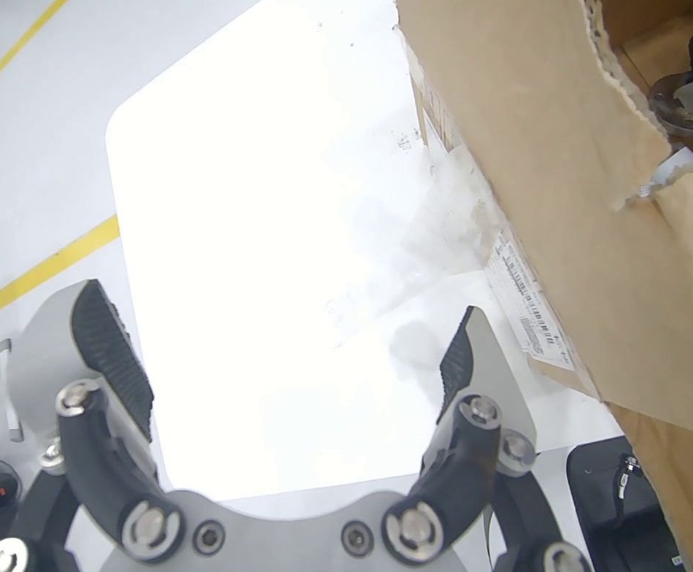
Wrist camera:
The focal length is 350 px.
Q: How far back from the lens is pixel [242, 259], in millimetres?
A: Close to 407 mm.
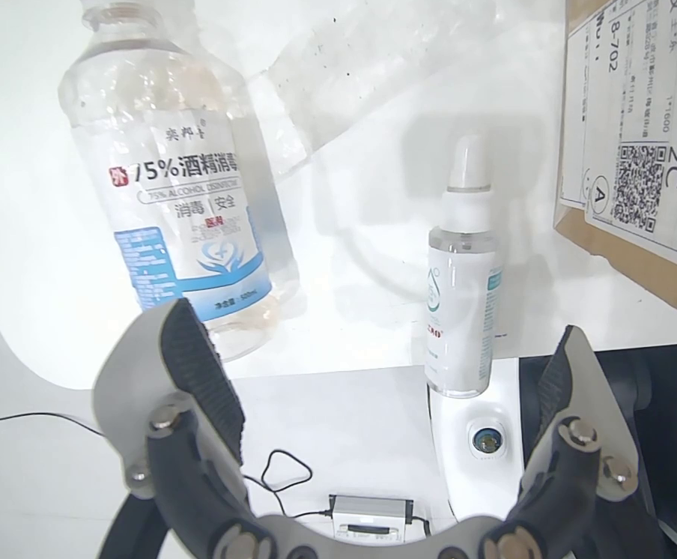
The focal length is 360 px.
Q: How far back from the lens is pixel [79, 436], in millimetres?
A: Close to 1245 mm.
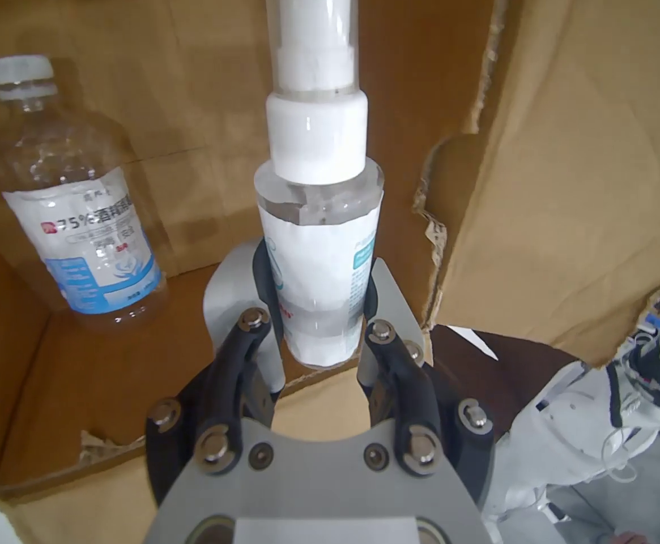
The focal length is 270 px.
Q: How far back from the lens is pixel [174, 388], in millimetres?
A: Close to 173 mm.
